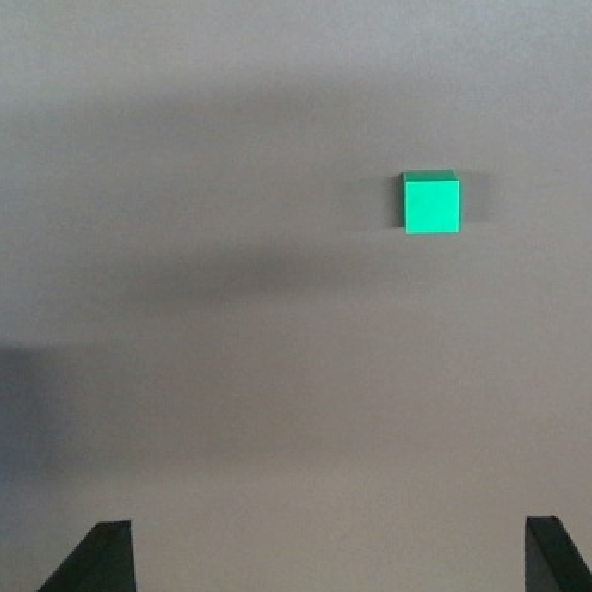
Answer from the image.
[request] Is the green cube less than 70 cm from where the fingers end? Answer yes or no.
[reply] Yes.
